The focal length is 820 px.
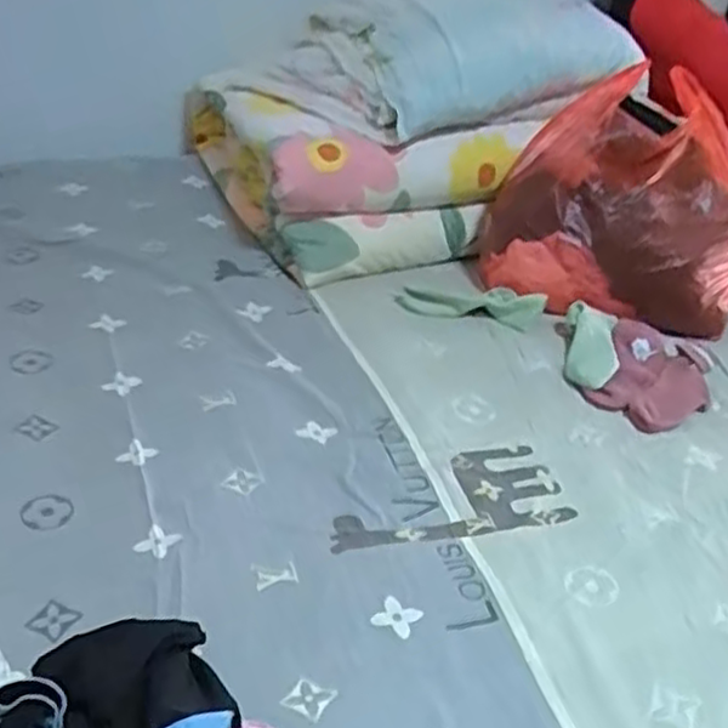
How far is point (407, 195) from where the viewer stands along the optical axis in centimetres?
122.7

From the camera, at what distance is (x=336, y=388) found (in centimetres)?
103.5

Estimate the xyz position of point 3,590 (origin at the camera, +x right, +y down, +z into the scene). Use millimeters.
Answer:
(-352, 220, 757)

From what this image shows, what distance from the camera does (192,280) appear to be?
1.244 meters

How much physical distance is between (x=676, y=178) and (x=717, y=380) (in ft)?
0.894

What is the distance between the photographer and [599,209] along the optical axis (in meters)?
1.130

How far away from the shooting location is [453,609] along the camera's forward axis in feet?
2.573

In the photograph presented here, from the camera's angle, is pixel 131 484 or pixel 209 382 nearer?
pixel 131 484

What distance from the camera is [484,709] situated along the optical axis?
2.309 ft

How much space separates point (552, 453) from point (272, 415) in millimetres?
334

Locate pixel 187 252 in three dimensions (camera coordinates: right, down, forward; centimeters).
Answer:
(-27.9, -17.5, 129.6)

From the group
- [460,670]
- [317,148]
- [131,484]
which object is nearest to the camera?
[460,670]

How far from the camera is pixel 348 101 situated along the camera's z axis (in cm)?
124.6

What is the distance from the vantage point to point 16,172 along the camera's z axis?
56.27 inches

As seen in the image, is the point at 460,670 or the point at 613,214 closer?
the point at 460,670

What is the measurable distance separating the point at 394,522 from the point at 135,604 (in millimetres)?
287

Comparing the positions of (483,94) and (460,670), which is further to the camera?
(483,94)

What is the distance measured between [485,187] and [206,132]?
59.6cm

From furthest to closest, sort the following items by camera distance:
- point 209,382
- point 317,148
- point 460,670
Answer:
1. point 317,148
2. point 209,382
3. point 460,670

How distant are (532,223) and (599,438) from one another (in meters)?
0.318

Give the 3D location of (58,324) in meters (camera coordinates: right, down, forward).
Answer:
(-0.432, -0.057, 1.138)

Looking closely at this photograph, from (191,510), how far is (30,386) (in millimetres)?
319

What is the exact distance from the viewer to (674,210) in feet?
3.698
